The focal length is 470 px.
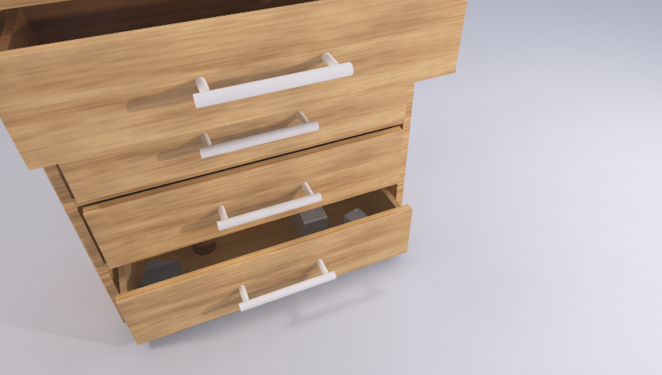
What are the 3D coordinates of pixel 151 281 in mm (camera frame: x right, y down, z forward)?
(-236, 124, 616)

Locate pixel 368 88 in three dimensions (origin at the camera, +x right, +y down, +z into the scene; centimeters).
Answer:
(3.5, -9.4, 44.4)

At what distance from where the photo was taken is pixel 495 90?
1110 mm

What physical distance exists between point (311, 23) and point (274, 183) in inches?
9.53

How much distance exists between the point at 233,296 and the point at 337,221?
0.22 meters

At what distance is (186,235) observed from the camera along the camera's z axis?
1.880 feet

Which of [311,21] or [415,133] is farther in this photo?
[415,133]

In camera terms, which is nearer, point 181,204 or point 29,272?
point 181,204

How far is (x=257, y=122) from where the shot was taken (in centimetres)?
51.7

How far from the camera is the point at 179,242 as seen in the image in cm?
57.6

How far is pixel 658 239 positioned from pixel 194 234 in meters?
0.70

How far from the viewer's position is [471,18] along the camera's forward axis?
146.4 centimetres

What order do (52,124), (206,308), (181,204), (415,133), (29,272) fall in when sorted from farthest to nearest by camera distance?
(415,133)
(29,272)
(206,308)
(181,204)
(52,124)

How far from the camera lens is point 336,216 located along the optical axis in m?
0.77

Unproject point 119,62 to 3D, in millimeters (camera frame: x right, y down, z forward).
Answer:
(-154, -91, 341)

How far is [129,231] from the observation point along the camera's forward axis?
0.54m

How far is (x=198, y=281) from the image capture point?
569 millimetres

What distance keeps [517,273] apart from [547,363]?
0.470 feet

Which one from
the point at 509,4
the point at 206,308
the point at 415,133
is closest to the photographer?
the point at 206,308

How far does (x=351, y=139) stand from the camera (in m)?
0.60

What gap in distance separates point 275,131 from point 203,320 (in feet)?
0.93

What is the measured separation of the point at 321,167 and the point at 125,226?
0.787ft

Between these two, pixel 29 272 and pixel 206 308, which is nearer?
pixel 206 308
